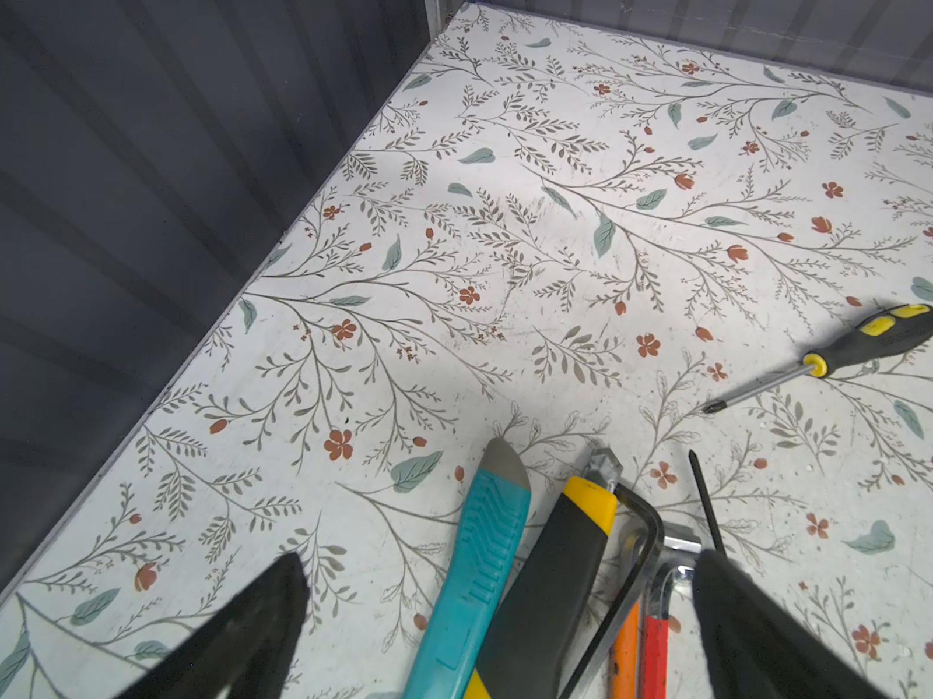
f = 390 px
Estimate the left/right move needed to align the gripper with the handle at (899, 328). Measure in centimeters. 24.9cm right.
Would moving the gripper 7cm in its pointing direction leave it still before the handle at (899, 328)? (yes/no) Yes.
